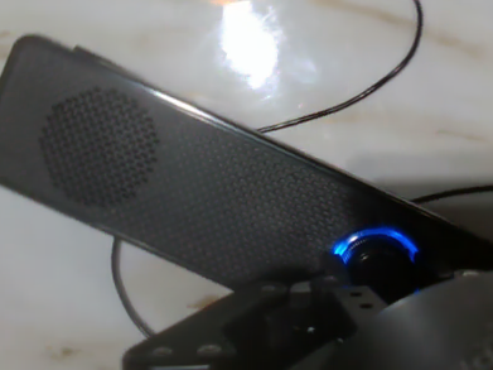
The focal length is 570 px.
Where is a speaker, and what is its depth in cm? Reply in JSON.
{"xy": [124, 157], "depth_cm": 25.5}
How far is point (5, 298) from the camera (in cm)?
27.9
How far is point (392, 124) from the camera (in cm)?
26.8
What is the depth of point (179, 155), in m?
0.253
